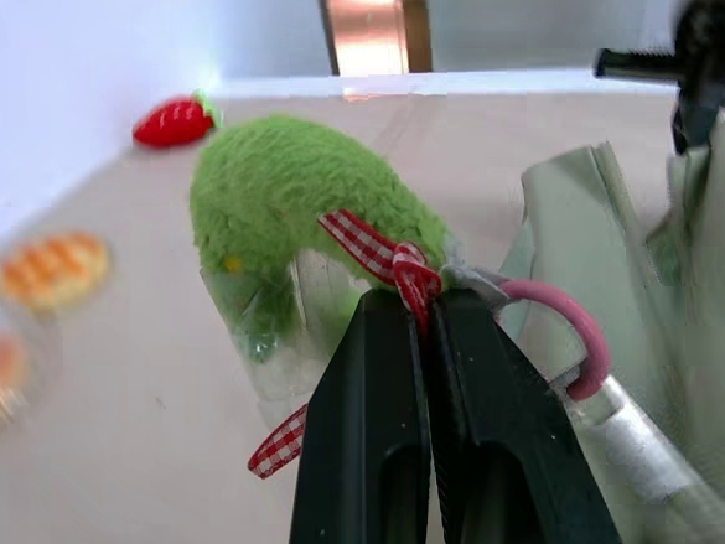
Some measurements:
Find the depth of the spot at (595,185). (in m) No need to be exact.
0.19

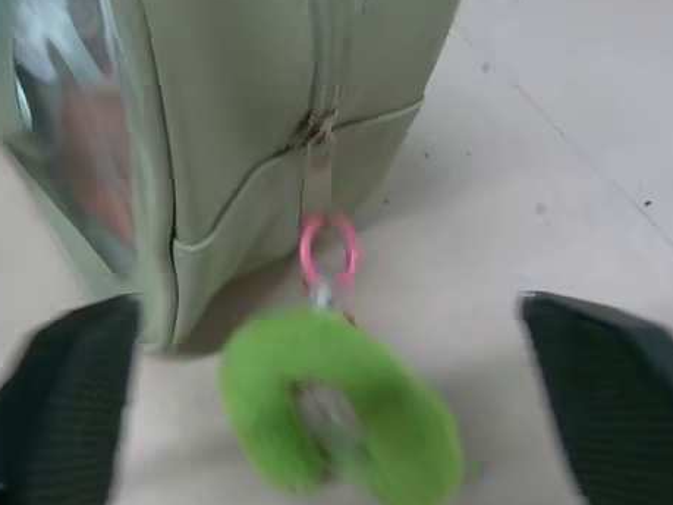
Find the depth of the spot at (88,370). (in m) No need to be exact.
0.07

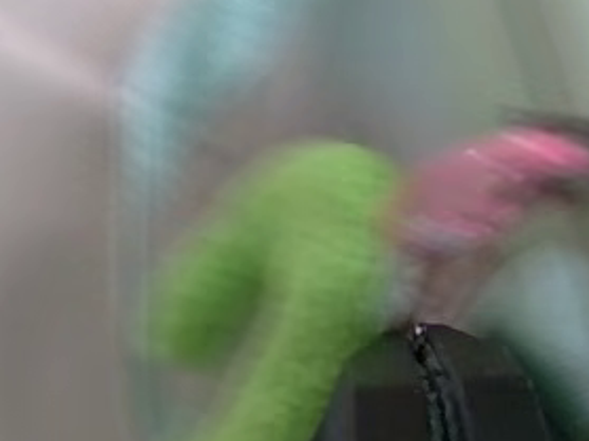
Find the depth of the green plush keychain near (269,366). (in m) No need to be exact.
0.09

